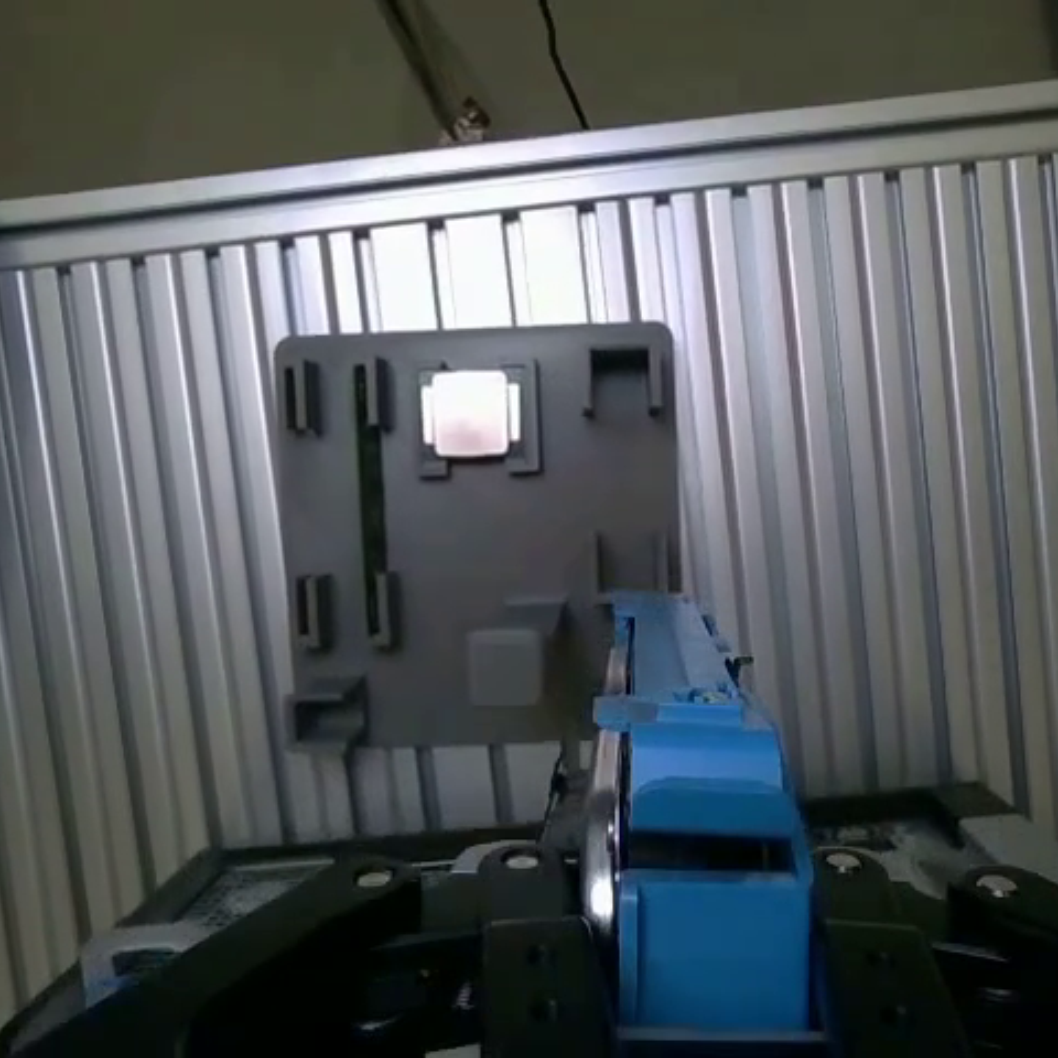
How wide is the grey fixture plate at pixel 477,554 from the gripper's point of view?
roughly 20.6 centimetres

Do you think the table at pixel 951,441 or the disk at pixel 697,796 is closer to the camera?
the disk

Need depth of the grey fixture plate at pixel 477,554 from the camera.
roughly 44.7 centimetres

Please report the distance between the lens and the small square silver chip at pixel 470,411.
roughly 43.1 centimetres

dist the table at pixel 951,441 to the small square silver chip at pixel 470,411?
roughly 25.0 centimetres

